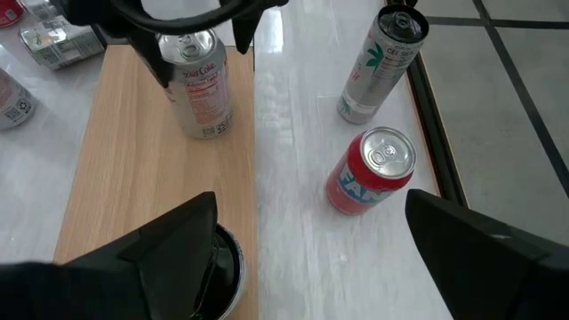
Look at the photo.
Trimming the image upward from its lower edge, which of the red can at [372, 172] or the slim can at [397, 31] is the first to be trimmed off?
The red can.
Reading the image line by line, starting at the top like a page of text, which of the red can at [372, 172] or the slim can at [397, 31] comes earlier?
The slim can.
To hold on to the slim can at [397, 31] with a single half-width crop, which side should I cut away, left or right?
Left.
